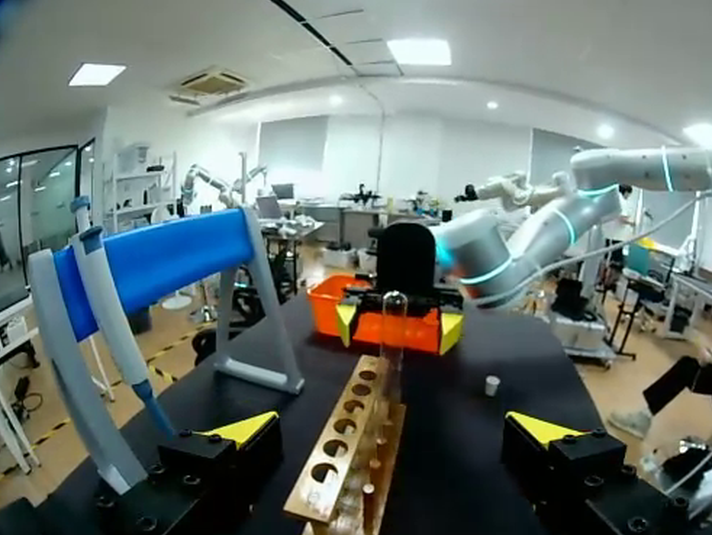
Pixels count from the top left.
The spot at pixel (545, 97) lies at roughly 2.86 meters from the camera.
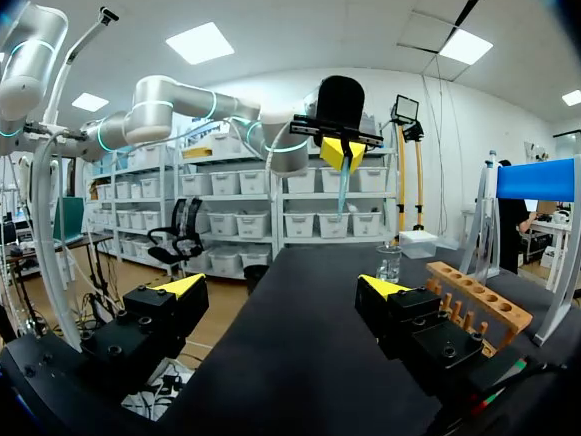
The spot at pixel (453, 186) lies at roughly 2.15 meters from the camera.
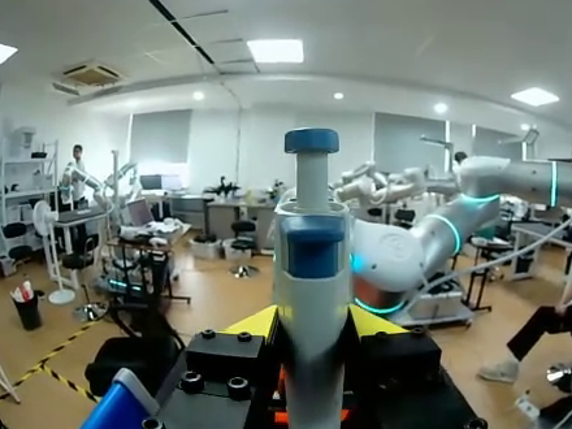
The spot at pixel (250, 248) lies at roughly 3.43 meters from the camera.
